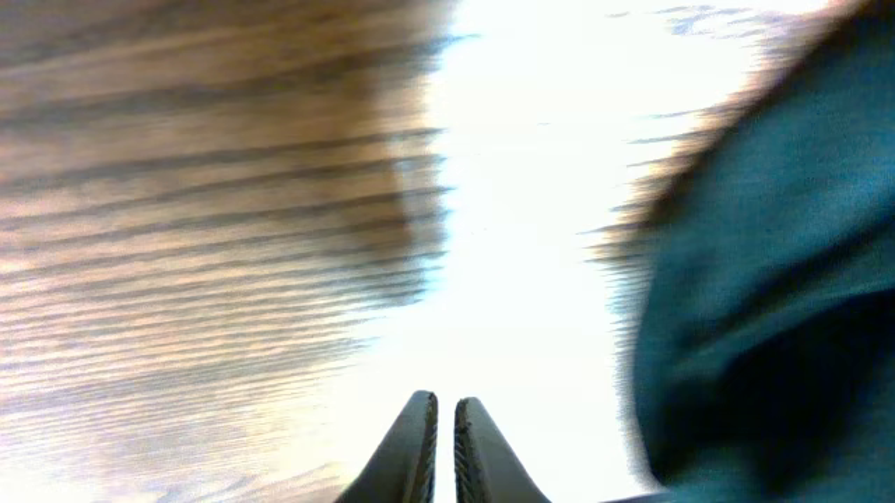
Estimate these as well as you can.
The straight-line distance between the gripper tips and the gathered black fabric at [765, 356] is 0.086 metres.
